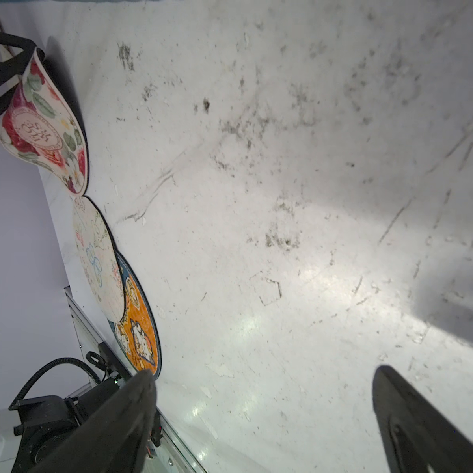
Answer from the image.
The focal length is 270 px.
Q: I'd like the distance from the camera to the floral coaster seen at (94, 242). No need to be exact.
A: ~358 mm.
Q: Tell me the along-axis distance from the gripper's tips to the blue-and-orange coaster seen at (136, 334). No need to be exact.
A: ~188 mm.
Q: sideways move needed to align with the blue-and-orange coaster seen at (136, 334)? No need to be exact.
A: Left: 164 mm.
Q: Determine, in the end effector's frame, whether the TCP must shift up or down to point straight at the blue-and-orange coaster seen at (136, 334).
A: Down.
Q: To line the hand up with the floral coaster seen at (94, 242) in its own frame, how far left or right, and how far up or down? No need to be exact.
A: Left: 229 mm, down: 83 mm.
